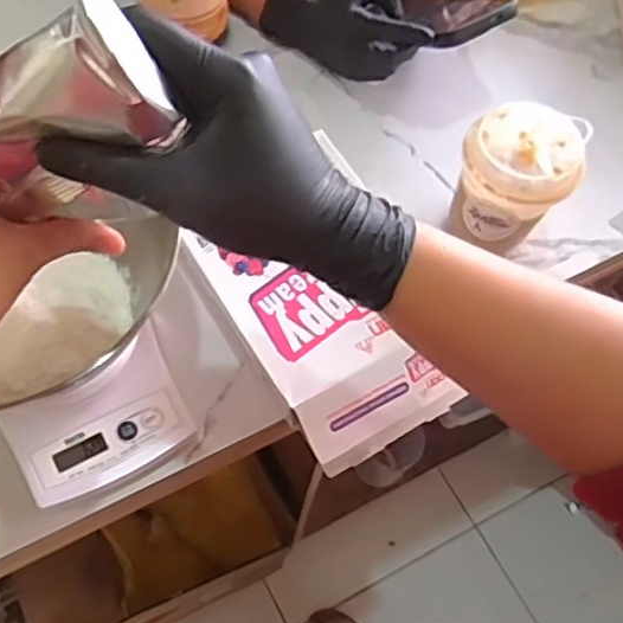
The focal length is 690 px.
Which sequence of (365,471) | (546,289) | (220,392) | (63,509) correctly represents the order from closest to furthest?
(546,289) → (63,509) → (220,392) → (365,471)

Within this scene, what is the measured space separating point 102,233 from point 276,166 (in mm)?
113

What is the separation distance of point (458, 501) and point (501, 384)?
40.43 inches

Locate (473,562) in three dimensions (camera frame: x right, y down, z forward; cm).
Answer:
(29.6, 46.6, 125.5)

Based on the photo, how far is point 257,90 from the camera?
0.267 metres

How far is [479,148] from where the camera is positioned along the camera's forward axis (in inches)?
20.30

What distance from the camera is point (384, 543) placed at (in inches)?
49.71

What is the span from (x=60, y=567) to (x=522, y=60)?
82.4 cm

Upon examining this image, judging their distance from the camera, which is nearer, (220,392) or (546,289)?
(546,289)

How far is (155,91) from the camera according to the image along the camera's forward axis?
0.256 metres

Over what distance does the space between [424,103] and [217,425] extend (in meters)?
0.373

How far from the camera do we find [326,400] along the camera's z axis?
469mm

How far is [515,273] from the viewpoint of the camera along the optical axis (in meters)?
0.310

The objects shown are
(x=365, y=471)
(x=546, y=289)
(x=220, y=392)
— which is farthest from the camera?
(x=365, y=471)

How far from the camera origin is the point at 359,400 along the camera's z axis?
0.482 meters

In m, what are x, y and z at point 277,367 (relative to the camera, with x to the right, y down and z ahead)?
(-0.025, 0.041, 0.478)

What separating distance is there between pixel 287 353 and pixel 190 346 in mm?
96

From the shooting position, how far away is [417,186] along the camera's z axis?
64.8cm

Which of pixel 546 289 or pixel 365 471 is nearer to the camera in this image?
pixel 546 289

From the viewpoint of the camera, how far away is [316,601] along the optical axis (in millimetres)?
1200

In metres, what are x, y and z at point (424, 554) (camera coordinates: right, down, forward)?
(0.208, 0.457, 1.262)

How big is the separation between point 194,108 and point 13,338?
231 mm
